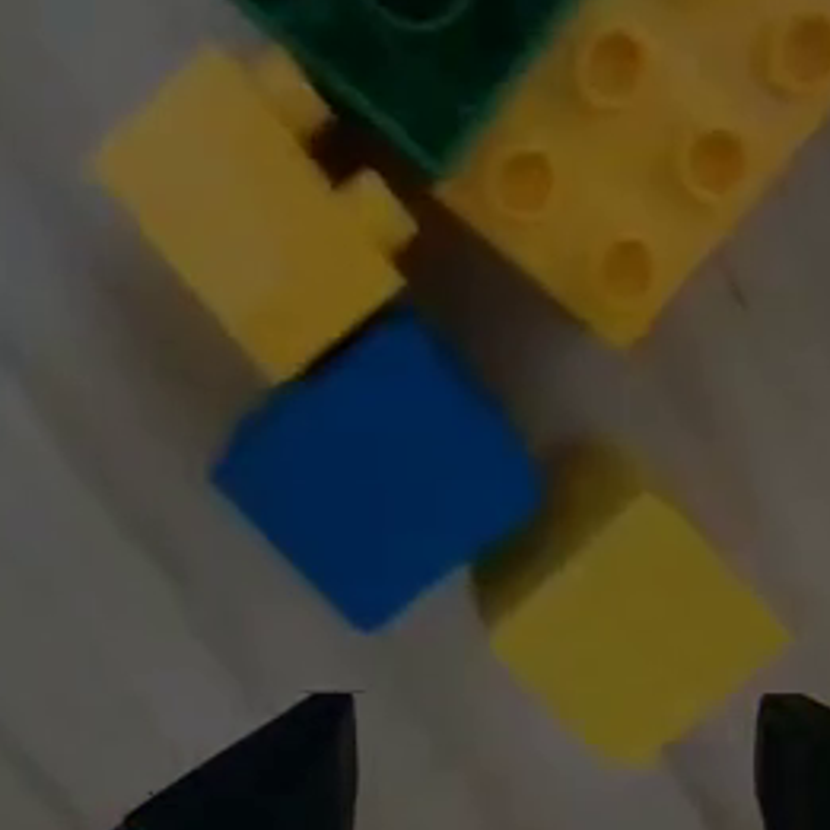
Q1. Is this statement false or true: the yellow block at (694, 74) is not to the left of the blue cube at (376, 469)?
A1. true

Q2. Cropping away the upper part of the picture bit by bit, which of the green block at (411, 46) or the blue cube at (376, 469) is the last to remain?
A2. the blue cube

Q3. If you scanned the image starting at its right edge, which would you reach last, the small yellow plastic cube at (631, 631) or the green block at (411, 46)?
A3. the green block

